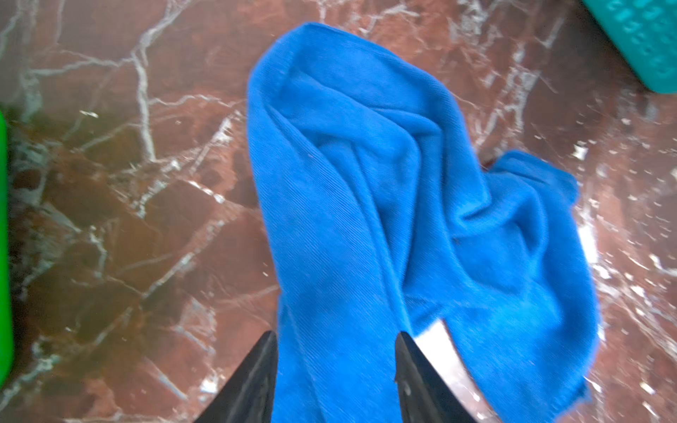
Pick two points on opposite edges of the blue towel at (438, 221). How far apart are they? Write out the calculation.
Actual size ≈ 21.0 cm
Opposite edges: (268, 237), (570, 210)
Size in the image = √((570 - 268)² + (237 - 210)²) = 303 px
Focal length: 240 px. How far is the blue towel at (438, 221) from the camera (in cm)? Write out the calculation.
Depth = focal length × actual size / size in the image = 240 × 21.0 / 303 = 16.6 cm
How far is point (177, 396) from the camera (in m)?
0.161
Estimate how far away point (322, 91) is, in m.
0.171
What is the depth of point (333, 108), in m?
0.170
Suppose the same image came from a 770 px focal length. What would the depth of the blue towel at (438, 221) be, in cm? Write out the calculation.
Depth = focal length × actual size / size in the image = 770 × 21.0 / 303 = 53.4 cm
